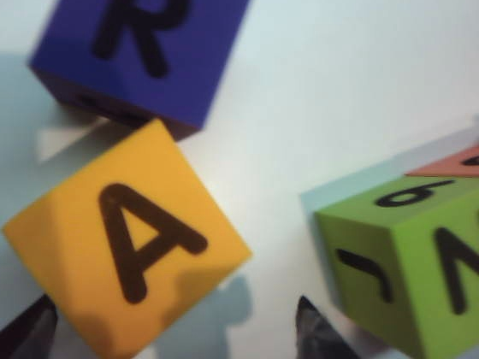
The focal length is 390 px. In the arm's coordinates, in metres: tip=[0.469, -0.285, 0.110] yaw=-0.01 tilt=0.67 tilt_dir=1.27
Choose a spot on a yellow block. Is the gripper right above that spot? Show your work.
Yellow block: at (126, 238)
Going straight down, the gripper lands at: (173, 308)
Offset right in the image ≈ -0.013 m
Offset up in the image ≈ 0.017 m
Image right, in the arm's axes = (cos(yaw), sin(yaw)) = (cos(-0.01), sin(-0.01)) = (1.000, -0.010)
Image up, in the arm's axes = (-sin(yaw), cos(yaw)) = (0.010, 1.000)
Move = offset right * image right + offset up * image up = -0.013 * (1.000, -0.010) + 0.017 * (0.010, 1.000) = (-0.013, 0.017) m
New position = tip + move = (0.469, -0.285) + (-0.013, 0.017) = (0.456, -0.268) m
Length of the move = sqrt((-0.013)^2 + 0.017^2) = 0.021 m
Lined up (within 0.02 m)? 0.021 >= 0.02, so no
